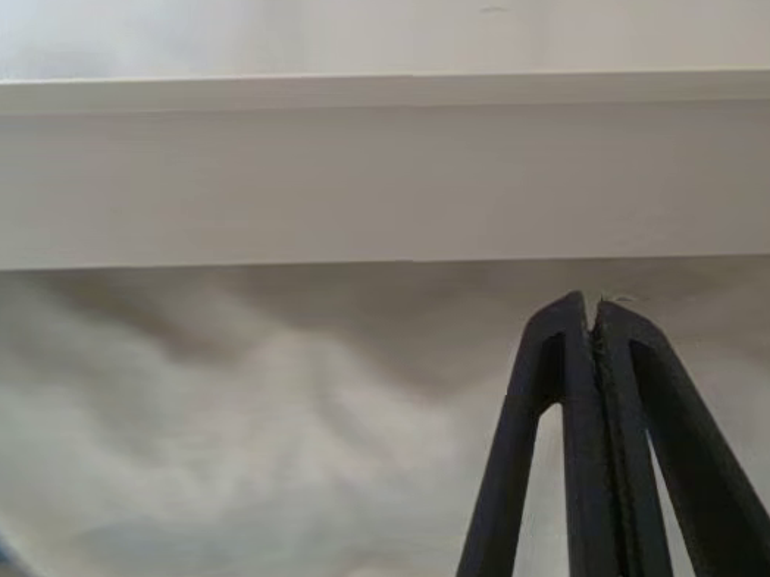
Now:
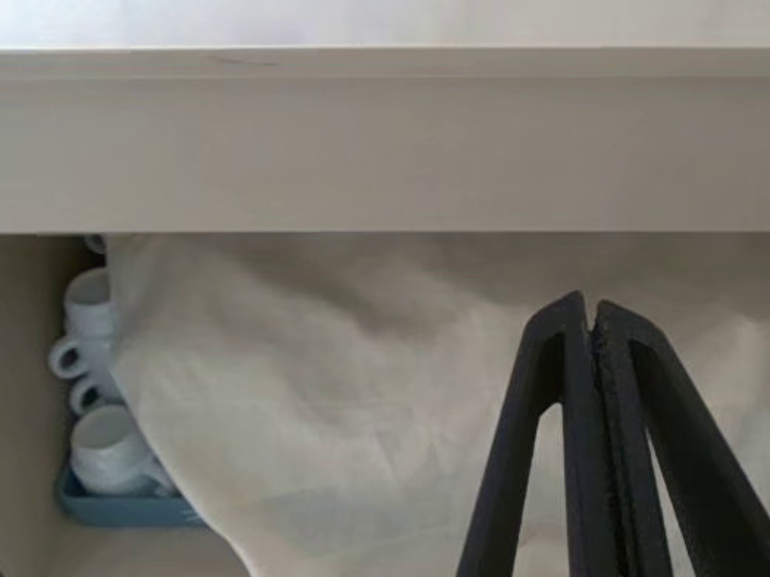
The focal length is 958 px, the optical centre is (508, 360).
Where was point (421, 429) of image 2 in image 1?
[234, 458]
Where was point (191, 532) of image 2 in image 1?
[12, 566]
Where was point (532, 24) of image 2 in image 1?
[220, 53]
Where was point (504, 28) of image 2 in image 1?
[188, 58]
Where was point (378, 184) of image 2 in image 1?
[88, 219]
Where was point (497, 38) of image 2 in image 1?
[176, 69]
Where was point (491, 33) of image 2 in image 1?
[173, 63]
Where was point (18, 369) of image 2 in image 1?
out of view
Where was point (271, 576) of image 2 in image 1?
out of view
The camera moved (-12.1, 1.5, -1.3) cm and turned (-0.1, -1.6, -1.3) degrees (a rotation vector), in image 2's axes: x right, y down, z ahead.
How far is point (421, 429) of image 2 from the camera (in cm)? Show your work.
In image 1: (234, 458)
Lens distortion: small
Corrected for the turn = (234, 458) rotated by (0.1, 1.6, 1.3) degrees = (261, 450)
Shift in x = 261 − 421 = -160 px
Pixels from centre = 261 − 508 = -247 px
Depth = (focal length × move right − pixels from centre × move ahead) ÷ shift = (958 × (-12.1) − (-247) × (-1.3)) ÷ (-160) = (-11591.8 − 321.1) ÷ (-160) = -11912.9 ÷ (-160) = 74.5 cm
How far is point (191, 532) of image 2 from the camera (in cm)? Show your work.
In image 1: (12, 566)
Lens distortion: small
Corrected for the turn = (12, 566) rotated by (0.1, 1.6, 1.3) degrees = (41, 551)
Shift in x = 41 − 191 = -150 px
Pixels from centre = 41 − 508 = -467 px
Depth = (focal length × move right − pixels from centre × move ahead) ÷ shift = (958 × (-12.1) − (-467) × (-1.3)) ÷ (-150) = (-11591.8 − 607.1) ÷ (-150) = -12198.9 ÷ (-150) = 81.3 cm
